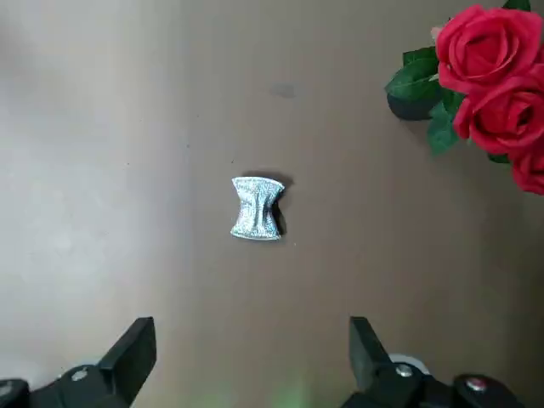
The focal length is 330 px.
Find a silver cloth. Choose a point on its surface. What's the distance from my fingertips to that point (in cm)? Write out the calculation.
Where the fingertips would meet: pixel (255, 320), depth: about 15.6 cm
Silver cloth: pixel (257, 208), depth: about 59.5 cm
Ahead = object depth - fingertip depth = 59.5 - 15.6 = 43.9 cm
Right of the fingertips: about -2.0 cm
Down from the fingertips: about -4.9 cm
Straight-line distance = sqrt(ahead^2 + right^2 + down^2) = sqrt(43.9^2 + (-2.0)^2 + (-4.9)^2) = 44.2 cm
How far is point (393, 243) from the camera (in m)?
0.630
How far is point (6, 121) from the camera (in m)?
0.588
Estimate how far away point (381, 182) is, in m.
0.608
